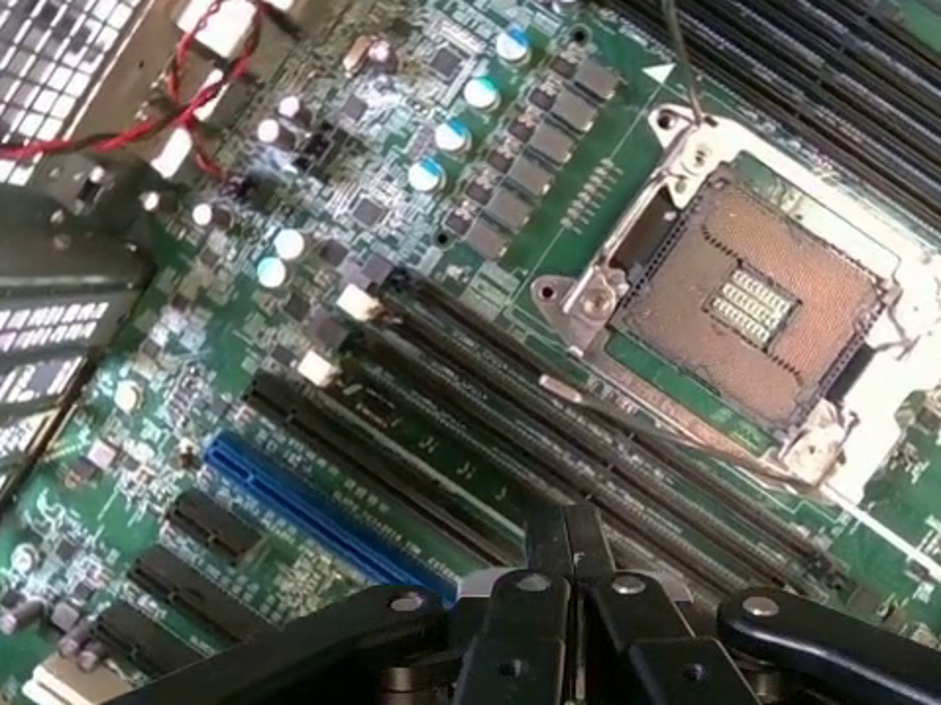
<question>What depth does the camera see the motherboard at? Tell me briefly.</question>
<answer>Somewhere near 209 millimetres.</answer>
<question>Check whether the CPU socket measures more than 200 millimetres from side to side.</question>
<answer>No.</answer>
